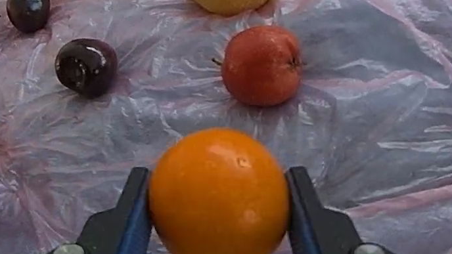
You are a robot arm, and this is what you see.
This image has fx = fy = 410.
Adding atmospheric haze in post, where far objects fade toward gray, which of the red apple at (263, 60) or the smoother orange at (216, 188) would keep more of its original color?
the smoother orange

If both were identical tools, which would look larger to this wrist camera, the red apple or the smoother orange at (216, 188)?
the smoother orange

